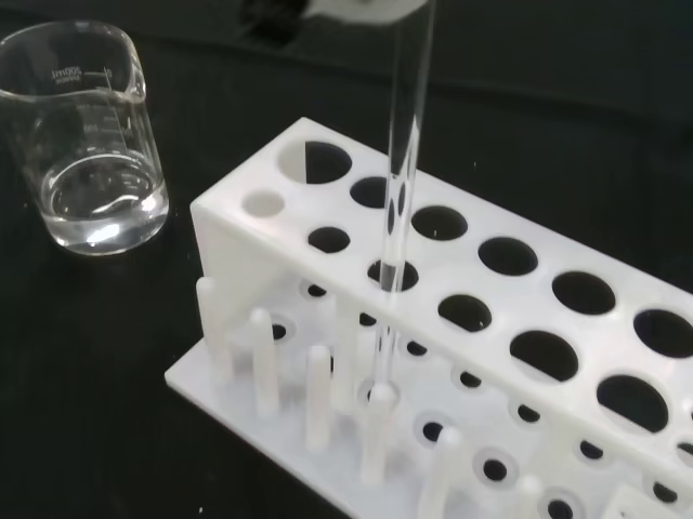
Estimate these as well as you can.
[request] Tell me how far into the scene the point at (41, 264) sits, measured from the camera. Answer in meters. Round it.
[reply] 0.35 m
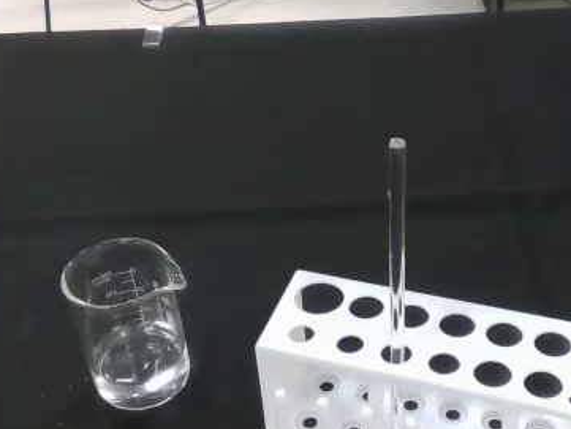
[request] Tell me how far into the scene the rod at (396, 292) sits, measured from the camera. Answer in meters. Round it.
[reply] 0.51 m
